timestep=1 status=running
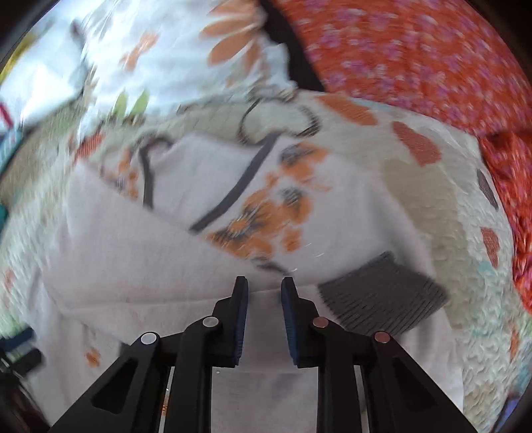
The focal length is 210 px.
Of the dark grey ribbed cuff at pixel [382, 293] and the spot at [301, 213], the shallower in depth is the dark grey ribbed cuff at pixel [382, 293].
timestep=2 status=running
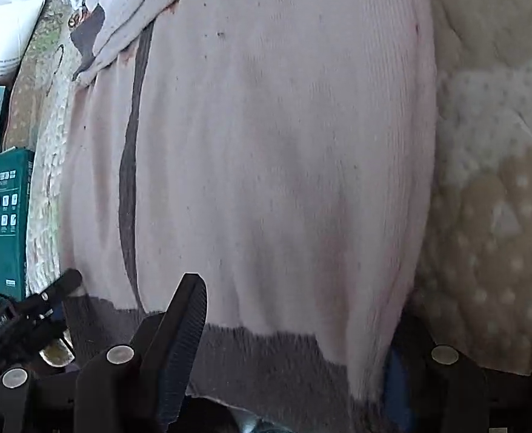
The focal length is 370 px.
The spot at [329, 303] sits 0.109 meters from the camera.
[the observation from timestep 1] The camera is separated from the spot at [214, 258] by 0.120 meters.
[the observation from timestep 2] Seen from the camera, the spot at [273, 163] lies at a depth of 0.130 meters.
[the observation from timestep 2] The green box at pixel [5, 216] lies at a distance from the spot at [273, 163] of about 0.701 meters.
